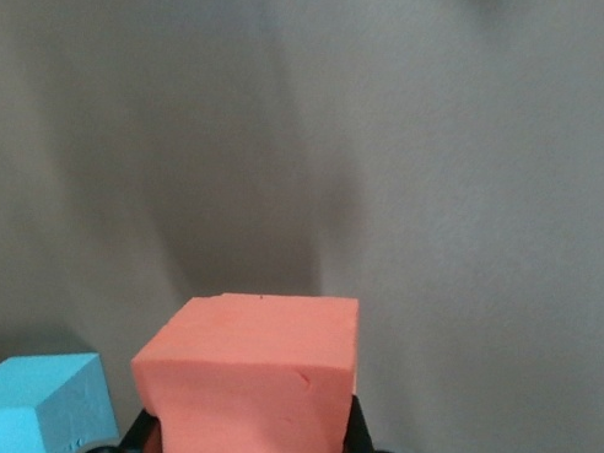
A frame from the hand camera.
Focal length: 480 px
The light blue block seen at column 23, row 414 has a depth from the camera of 20.9 centimetres.
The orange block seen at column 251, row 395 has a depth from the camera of 12.6 centimetres.
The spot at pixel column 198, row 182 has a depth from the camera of 23.7 centimetres.
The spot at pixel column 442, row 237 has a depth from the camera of 22.9 centimetres.
